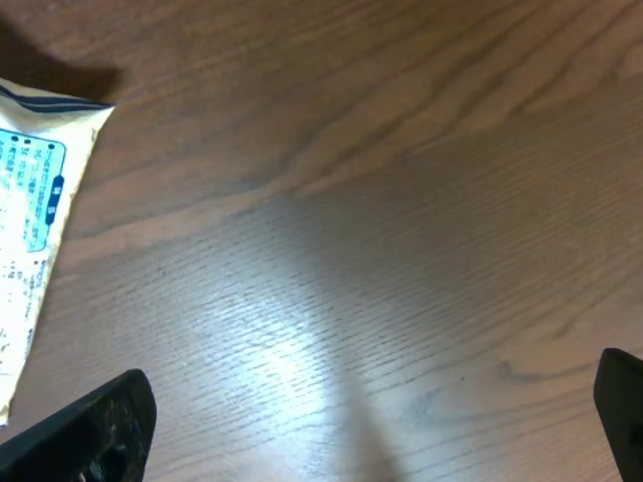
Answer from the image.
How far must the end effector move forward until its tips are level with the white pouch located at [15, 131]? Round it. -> 12 centimeters.
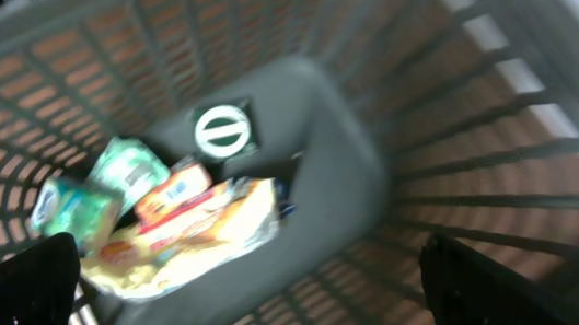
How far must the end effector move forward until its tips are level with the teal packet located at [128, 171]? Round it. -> 23 centimeters.
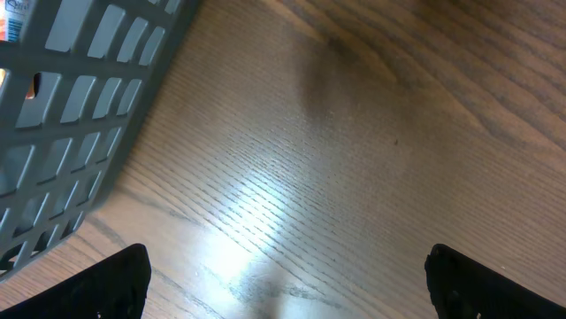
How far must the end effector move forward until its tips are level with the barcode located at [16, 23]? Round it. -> 4 centimeters.
